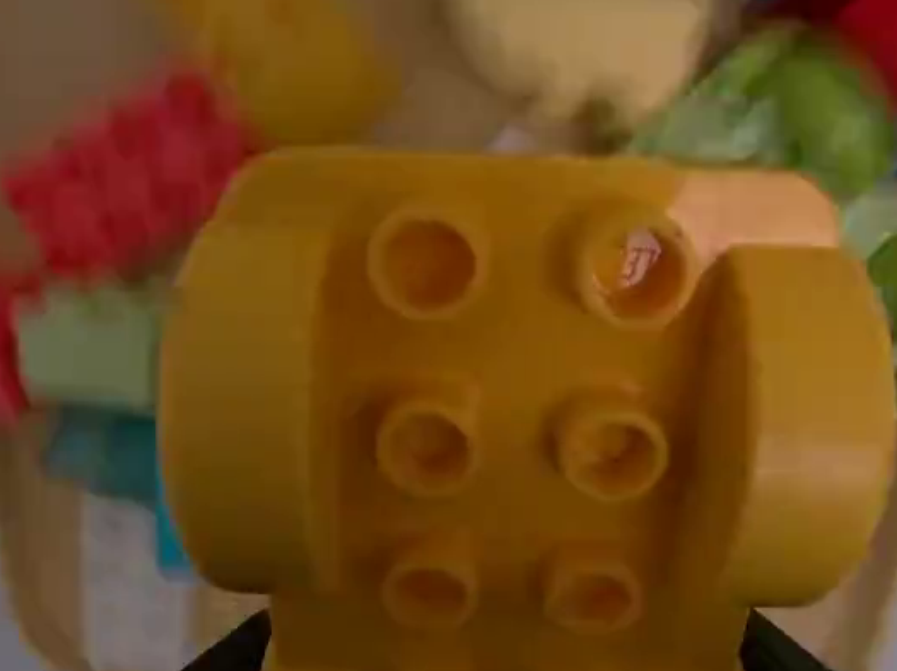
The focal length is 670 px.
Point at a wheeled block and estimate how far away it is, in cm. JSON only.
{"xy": [516, 388], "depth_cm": 5.7}
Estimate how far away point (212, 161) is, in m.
0.163
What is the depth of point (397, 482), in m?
0.057
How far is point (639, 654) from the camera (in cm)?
6.7
